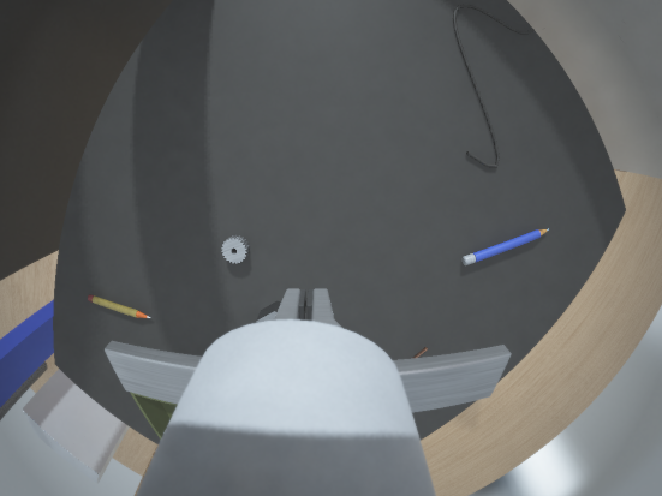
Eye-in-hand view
After going 7 cm forward, am I still short of the pen at (502,246)? -> yes
how should the end effector move to reach the pen at (117,306), relative to itself
Measure in cm. No need to be exact. -> 25 to the left; 9 down; 11 forward
Could you tell me how far to the left or right the gear at (234,252) is from the fingers? Measure in cm. No need to be exact. -> 7 to the left
Compute the lateral displacement of the pen at (502,246) from the center of the fingertips. Measure in cm. No need to be exact. -> 20 to the right
How far does the hand need to go straight ahead to be even with the gear at (234,252)? Measure in cm. No need to be exact. Just the number. -> 11
